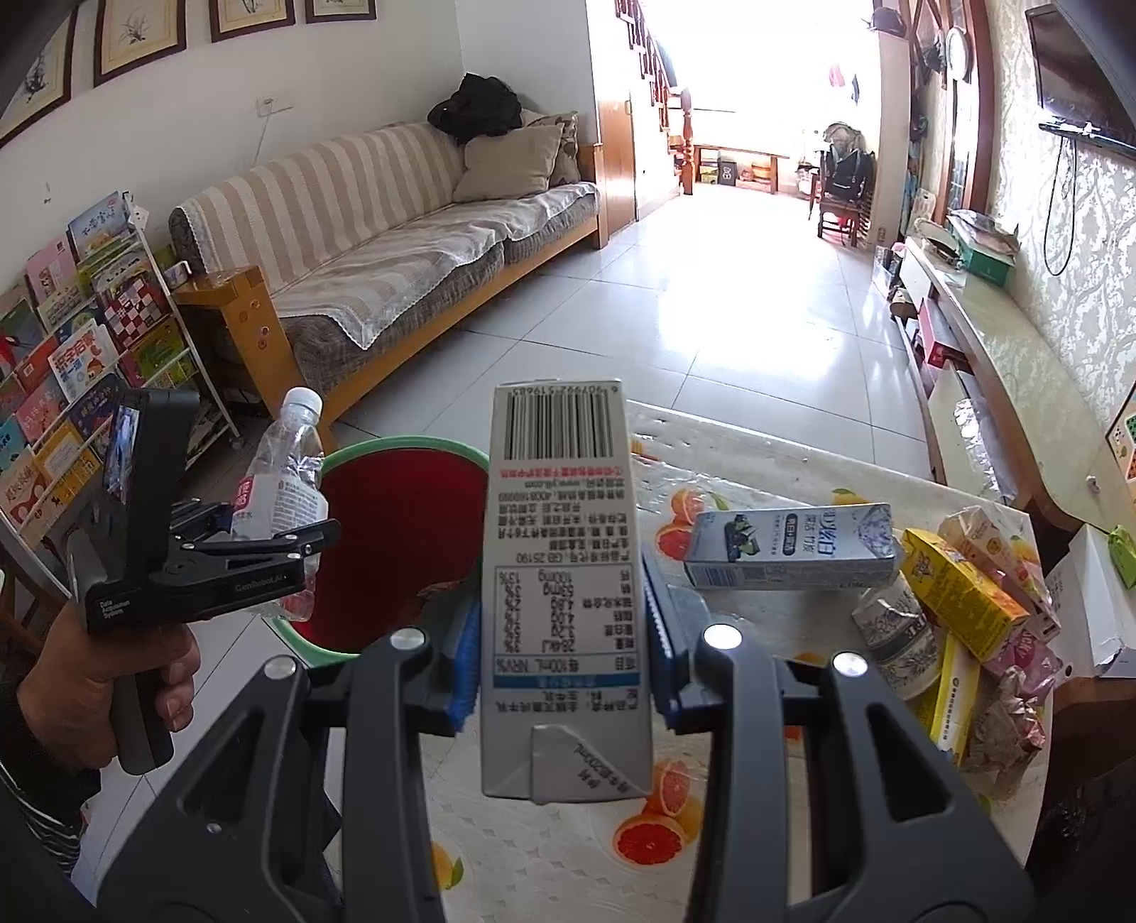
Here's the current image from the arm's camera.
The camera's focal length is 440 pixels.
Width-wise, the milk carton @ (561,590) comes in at 35 millimeters.
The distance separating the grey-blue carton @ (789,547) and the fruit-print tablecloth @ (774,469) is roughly 147 millimeters.
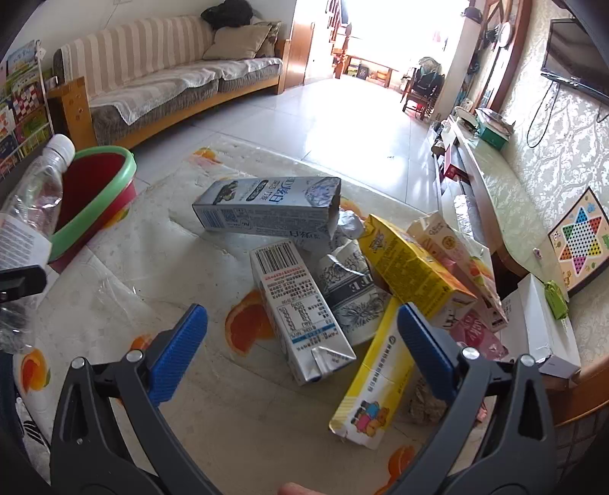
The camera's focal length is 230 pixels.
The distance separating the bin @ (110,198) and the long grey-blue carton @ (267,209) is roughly 209 millimeters.
